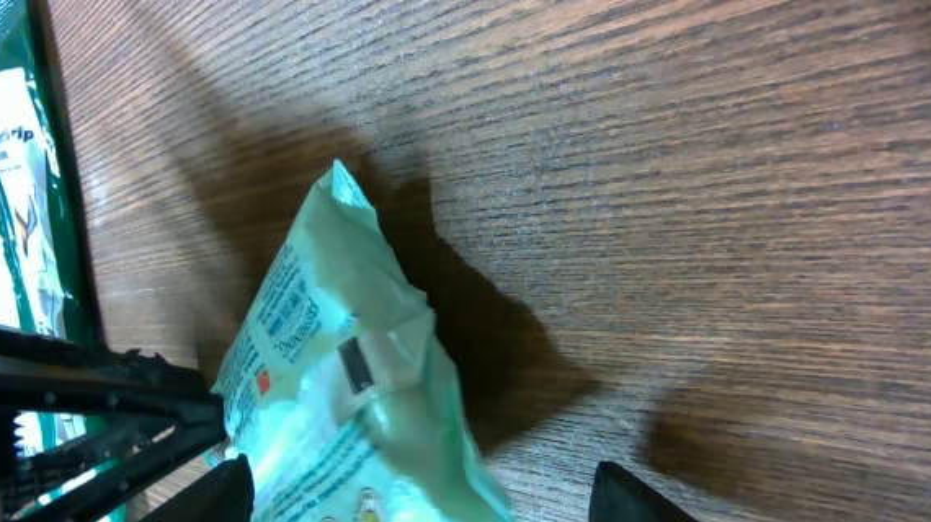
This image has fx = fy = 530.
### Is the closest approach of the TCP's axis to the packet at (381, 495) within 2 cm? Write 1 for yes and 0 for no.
1

